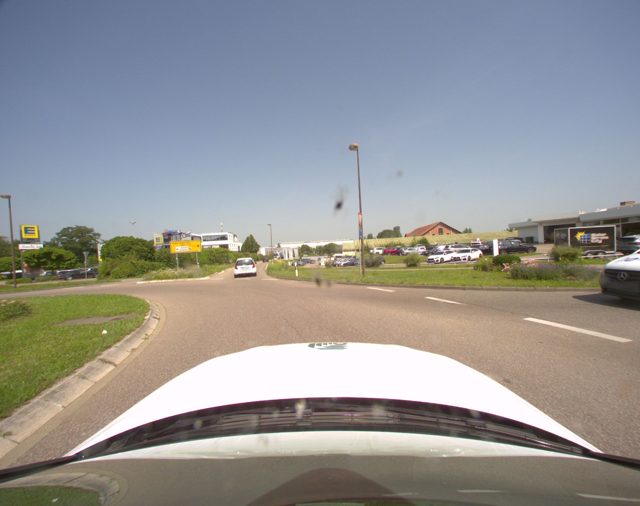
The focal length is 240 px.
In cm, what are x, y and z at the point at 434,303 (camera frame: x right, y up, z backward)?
(315, -145, -686)

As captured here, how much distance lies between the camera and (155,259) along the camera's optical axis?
110ft

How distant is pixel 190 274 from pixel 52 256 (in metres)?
33.4

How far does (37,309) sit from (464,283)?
14763 mm

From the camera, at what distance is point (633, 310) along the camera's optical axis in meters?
5.21

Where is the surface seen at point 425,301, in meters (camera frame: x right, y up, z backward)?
(3.00, -1.46, -7.10)

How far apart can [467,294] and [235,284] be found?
38.8 feet

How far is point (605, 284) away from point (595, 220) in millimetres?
47444

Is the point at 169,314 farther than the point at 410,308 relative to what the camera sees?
Yes

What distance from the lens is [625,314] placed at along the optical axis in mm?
5006

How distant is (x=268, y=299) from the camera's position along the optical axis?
28.1 feet

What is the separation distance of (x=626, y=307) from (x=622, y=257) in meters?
1.65

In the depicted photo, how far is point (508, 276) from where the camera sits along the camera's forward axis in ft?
35.5

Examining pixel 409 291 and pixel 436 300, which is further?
pixel 409 291

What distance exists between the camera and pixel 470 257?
85.7 feet

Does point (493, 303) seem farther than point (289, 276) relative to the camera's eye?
No

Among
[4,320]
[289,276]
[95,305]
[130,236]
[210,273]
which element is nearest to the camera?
[4,320]

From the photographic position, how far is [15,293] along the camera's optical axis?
1947 centimetres

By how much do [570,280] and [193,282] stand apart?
2035 centimetres

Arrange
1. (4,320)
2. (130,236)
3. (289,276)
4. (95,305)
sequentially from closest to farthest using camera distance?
(4,320) < (95,305) < (289,276) < (130,236)

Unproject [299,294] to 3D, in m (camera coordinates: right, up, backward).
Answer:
(-0.98, -1.67, -9.43)

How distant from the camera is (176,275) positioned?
21381 millimetres

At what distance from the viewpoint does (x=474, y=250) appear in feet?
87.2
